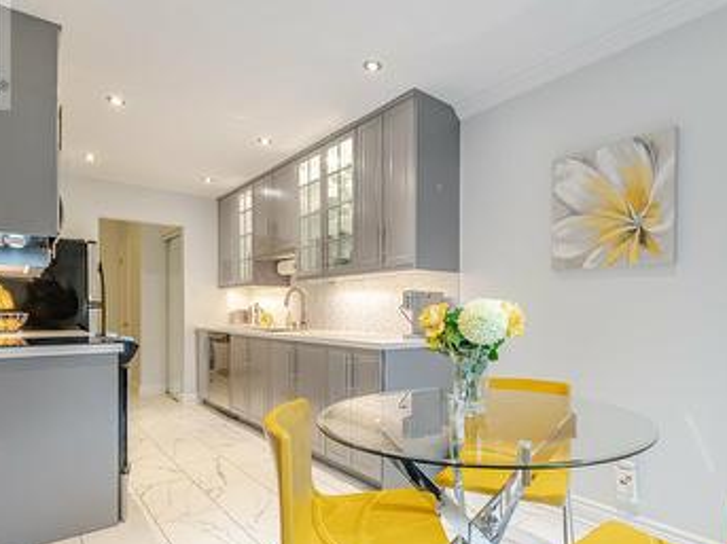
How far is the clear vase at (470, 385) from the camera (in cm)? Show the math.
Edges: (470, 357), (470, 414)
Actual span ≈ 20.3 cm
Apparent span = 414 − 357 = 57 px
Focal length ≈ 450 px
Distance from the camera = focal length × actual span / apparent span = 450 × 20.3 / 57 = 160.3 cm
